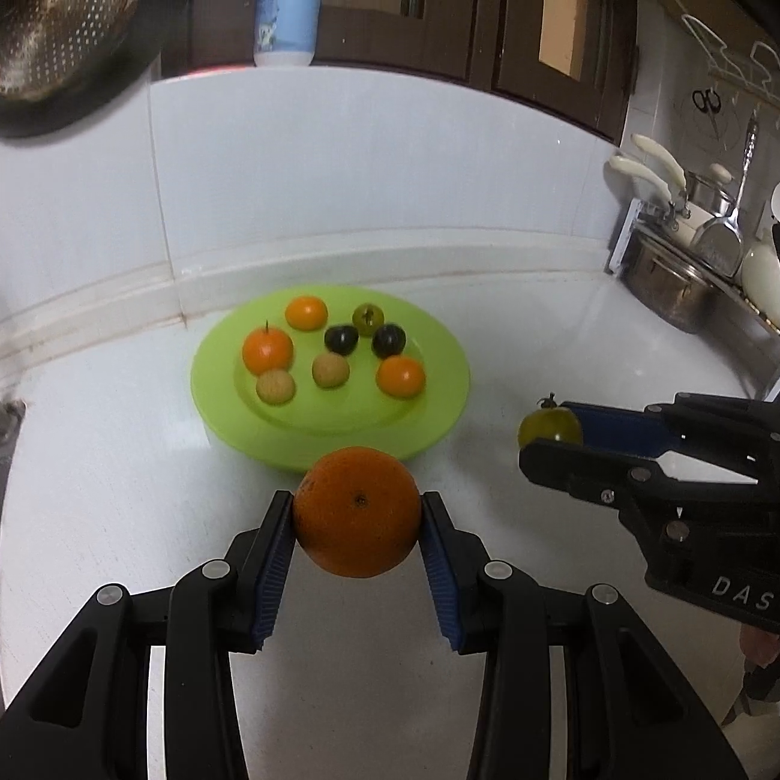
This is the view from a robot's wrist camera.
To move the yellow-green fruit seen at (555, 423) toward the frame edge it is already nearest, should the wrist yaw right or left?

Left

To slide the yellow-green fruit seen at (555, 423) toward the centre of the photo, which side of it should you push on, right or left?

Right

